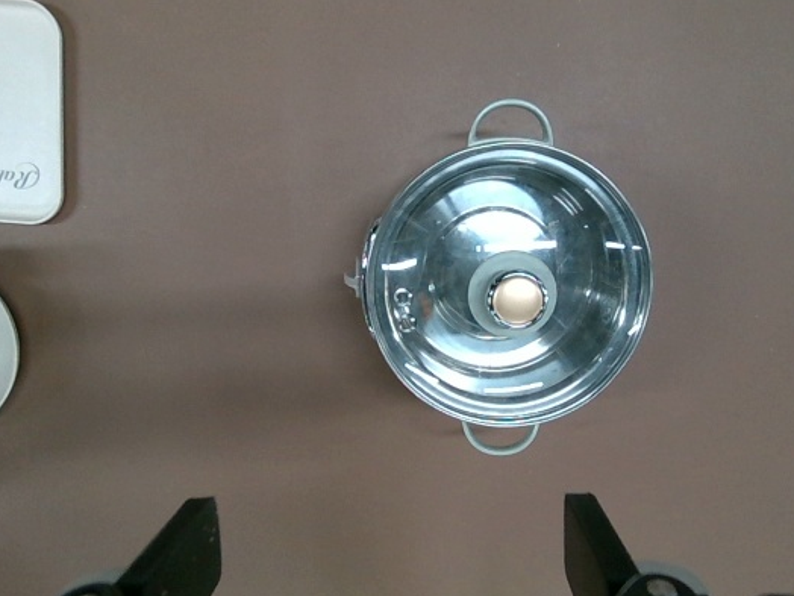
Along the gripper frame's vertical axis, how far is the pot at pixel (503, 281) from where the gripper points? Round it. Up by 3 cm
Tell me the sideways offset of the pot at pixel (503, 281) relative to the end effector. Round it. Right by 7 cm
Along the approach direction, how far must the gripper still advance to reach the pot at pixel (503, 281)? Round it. Around 29 cm
